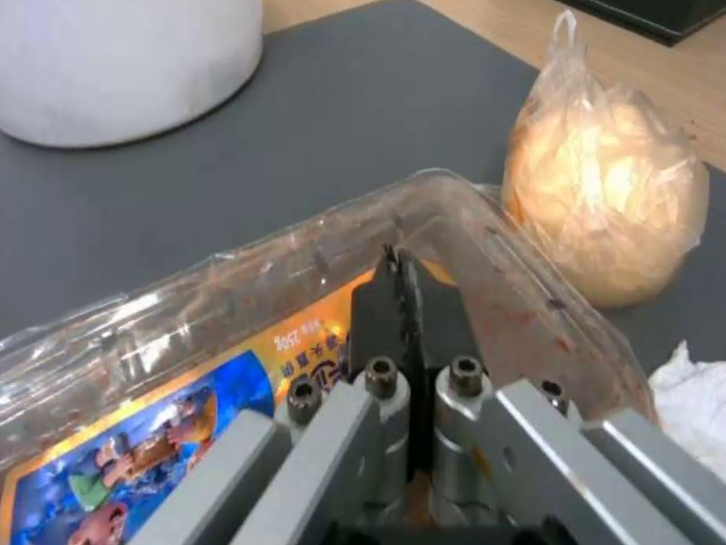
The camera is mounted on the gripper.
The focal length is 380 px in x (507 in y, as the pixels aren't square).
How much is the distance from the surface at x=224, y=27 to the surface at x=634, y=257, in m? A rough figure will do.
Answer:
approx. 0.24 m
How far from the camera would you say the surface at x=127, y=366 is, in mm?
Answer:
approx. 153 mm
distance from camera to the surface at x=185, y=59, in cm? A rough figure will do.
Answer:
approx. 23 cm
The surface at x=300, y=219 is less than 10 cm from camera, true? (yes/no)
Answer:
no
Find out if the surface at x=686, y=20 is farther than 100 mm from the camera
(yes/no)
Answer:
yes
